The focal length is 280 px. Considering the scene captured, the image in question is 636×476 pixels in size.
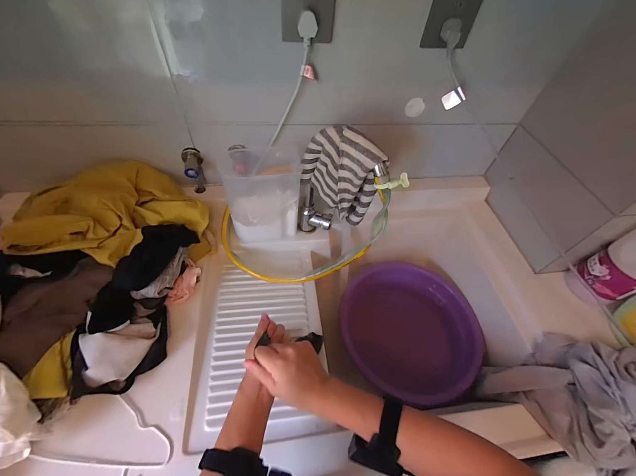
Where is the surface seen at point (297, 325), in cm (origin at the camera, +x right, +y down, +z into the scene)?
(-4.4, 18.4, 58.6)

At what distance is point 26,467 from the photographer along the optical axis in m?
0.388

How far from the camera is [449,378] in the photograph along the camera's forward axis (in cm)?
64.7

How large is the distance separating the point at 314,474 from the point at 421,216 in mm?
672

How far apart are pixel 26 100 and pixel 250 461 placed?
1.244 metres

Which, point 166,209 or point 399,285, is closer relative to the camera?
point 166,209

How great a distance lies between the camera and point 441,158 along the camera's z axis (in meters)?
0.747

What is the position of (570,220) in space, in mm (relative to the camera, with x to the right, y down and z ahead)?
(529, -36, 584)

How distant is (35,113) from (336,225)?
1.080m

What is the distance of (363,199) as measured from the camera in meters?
0.530

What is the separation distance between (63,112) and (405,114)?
1.195 metres

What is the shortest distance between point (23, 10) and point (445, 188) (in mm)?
1398

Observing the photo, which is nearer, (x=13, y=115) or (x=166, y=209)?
(x=166, y=209)

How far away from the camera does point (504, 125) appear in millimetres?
717

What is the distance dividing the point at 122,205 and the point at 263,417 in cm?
48.4

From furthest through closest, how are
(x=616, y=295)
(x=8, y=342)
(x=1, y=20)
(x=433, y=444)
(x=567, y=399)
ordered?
1. (x=1, y=20)
2. (x=616, y=295)
3. (x=567, y=399)
4. (x=8, y=342)
5. (x=433, y=444)

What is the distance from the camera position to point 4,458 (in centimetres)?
37.4

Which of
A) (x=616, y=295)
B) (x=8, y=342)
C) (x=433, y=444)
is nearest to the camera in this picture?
(x=433, y=444)

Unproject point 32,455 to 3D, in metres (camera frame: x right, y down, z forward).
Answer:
(-0.405, 0.308, 0.395)

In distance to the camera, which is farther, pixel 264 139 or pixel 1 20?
pixel 1 20

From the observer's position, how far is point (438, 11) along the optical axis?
1.544ft

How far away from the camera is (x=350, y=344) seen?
0.679 metres

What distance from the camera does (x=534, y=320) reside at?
1.989 ft
